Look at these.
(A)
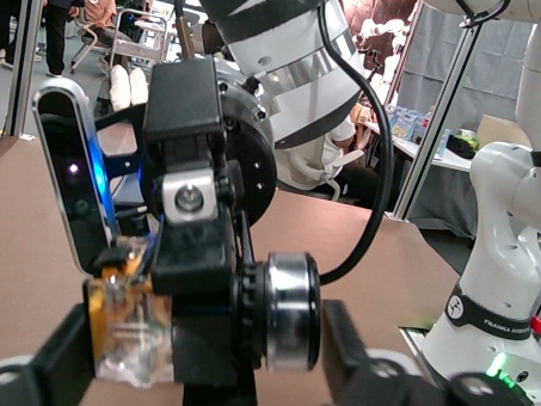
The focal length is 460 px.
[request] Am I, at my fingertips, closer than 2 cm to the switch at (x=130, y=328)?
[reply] Nope.
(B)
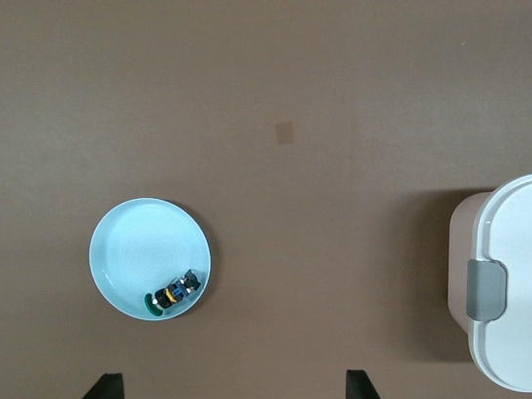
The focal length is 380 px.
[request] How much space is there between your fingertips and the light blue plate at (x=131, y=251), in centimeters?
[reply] 44.8
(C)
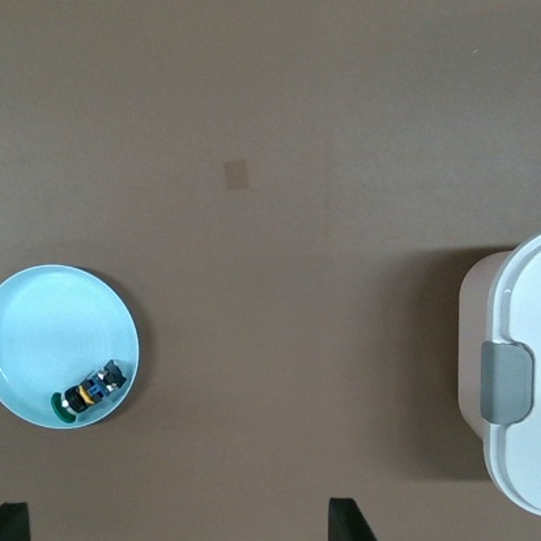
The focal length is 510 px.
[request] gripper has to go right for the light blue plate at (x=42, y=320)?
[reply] Nope.
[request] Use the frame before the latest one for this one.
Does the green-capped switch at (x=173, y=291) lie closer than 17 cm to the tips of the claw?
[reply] Nope.
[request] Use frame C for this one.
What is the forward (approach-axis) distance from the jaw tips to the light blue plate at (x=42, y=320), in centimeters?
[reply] 40.7
